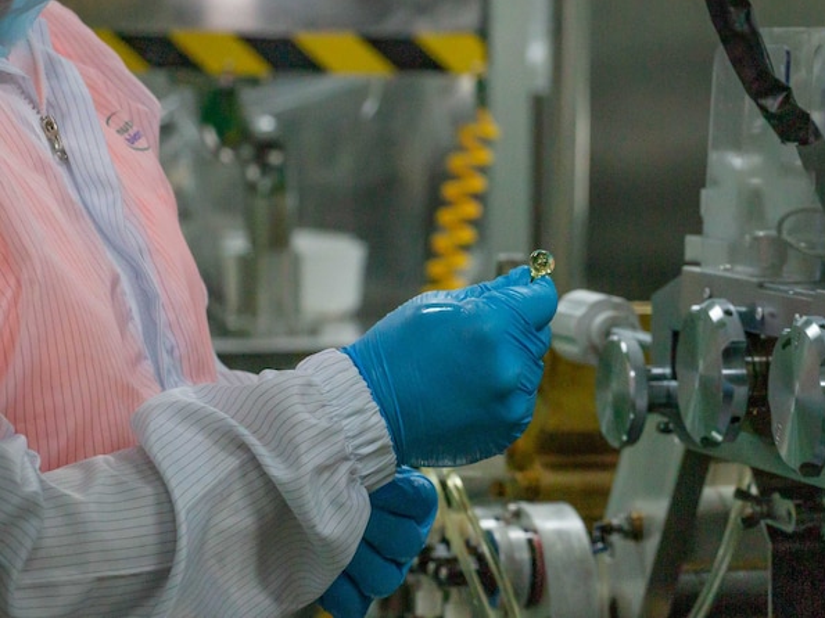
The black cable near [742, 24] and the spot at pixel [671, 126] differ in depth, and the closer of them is the black cable near [742, 24].
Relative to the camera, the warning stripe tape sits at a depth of 2.8 meters.
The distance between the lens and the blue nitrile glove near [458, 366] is 1.4 meters.
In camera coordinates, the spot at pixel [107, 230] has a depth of 1.5 meters.
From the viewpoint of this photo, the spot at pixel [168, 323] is 1.6 meters away.
